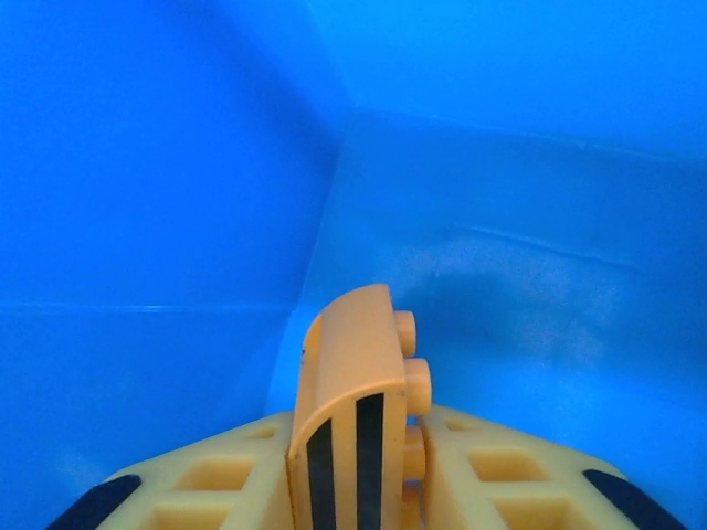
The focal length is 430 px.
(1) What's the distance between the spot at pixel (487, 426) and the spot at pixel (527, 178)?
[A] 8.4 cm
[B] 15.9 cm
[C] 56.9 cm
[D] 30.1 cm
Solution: [A] 8.4 cm
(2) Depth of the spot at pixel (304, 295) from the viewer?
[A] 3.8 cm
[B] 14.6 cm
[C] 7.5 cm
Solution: [B] 14.6 cm
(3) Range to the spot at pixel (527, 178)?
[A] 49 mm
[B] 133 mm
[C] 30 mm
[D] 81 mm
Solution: [B] 133 mm
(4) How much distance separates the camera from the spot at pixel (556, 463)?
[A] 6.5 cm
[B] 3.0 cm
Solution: [A] 6.5 cm
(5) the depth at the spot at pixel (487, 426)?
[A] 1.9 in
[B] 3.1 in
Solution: [B] 3.1 in
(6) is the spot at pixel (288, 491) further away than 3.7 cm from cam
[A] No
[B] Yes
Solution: [B] Yes
